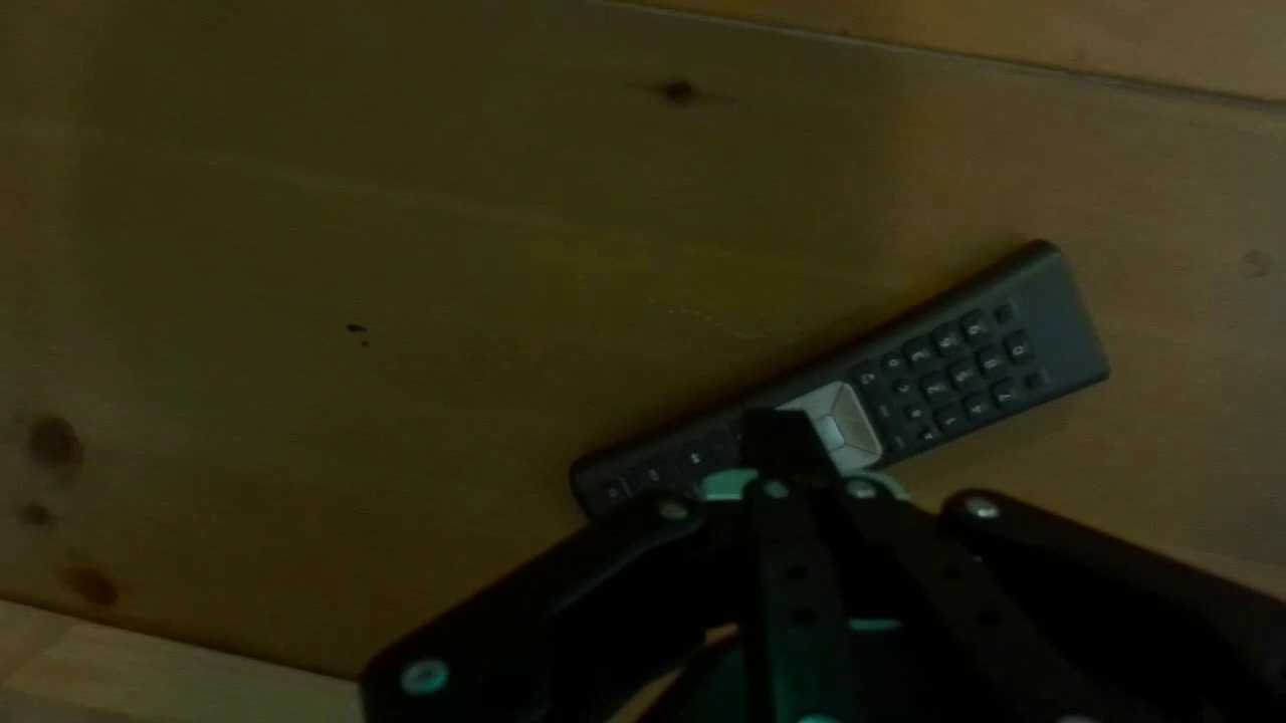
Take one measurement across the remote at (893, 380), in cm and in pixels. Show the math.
Real size ≈ 18.8 cm
Edge pixels: (582, 507), (1082, 304)
Size in pixels = √((1082 − 582)² + (507 − 304)²) = 540 px
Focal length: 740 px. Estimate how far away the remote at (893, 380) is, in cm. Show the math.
Distance = focal length × real size ÷ size in pixels = 740 × 18.8 ÷ 540 = 25.8 cm
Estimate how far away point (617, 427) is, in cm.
29.9
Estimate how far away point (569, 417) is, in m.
0.300
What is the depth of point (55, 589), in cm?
35.9
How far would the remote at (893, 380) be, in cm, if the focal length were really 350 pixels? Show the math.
Distance = focal length × real size ÷ size in pixels = 350 × 18.8 ÷ 540 = 12.2 cm
